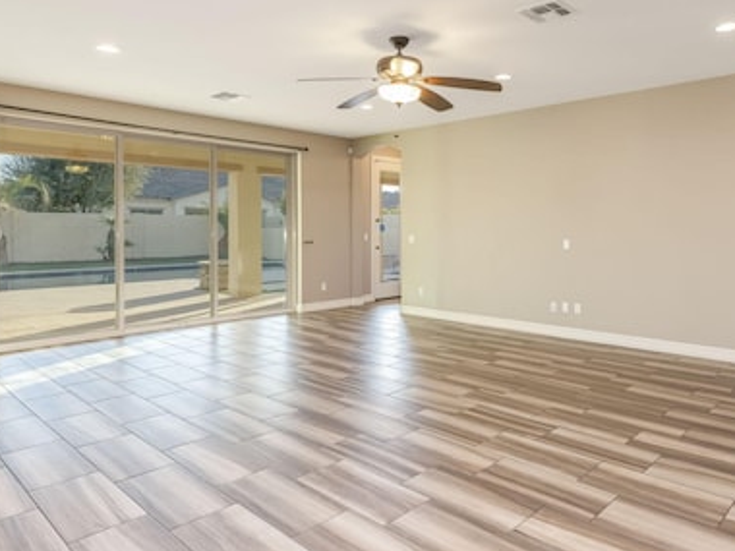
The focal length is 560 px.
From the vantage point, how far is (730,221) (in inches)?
200

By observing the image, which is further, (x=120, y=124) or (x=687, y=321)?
(x=120, y=124)

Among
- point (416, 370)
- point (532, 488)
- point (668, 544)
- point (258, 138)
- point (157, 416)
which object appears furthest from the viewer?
point (258, 138)

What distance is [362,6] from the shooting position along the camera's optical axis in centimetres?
358

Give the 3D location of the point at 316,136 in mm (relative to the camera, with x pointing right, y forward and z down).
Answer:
(-765, 8594, -2166)

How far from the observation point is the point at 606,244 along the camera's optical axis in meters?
6.03

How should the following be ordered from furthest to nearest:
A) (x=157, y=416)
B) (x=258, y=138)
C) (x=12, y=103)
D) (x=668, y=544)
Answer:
(x=258, y=138) → (x=12, y=103) → (x=157, y=416) → (x=668, y=544)

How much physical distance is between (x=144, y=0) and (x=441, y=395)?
3440 millimetres

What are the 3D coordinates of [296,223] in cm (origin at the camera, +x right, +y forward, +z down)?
(-105, 862, -82)

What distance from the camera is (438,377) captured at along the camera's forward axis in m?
4.84

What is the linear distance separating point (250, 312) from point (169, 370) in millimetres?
3044

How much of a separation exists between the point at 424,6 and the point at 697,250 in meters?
3.79

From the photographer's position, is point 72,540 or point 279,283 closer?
point 72,540

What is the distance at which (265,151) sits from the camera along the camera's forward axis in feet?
26.8

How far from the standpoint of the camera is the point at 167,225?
7.33 meters

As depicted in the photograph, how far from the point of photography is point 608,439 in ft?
11.0

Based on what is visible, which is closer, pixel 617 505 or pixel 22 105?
pixel 617 505

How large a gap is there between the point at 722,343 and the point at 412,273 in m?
4.30

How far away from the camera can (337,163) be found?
8941mm

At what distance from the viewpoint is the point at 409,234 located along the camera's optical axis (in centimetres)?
841

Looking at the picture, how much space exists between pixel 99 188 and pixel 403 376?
431 centimetres

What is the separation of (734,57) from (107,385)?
5969mm

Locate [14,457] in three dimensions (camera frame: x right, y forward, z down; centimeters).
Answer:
(-197, 343, 101)
